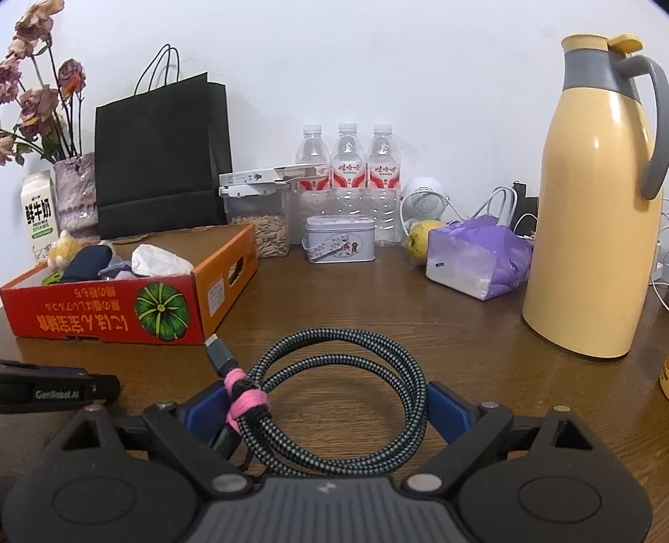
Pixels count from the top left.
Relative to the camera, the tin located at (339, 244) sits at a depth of 50 centimeters.
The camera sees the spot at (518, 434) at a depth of 8 centimeters.
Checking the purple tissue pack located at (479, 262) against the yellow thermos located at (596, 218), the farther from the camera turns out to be the purple tissue pack.
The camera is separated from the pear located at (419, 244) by 46 centimeters.
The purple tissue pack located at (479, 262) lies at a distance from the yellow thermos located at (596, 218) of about 16 centimeters.
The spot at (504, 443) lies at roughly 7 centimeters from the camera.
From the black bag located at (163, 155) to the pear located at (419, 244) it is 43 centimeters.
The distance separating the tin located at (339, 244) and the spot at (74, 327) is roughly 38 centimeters.
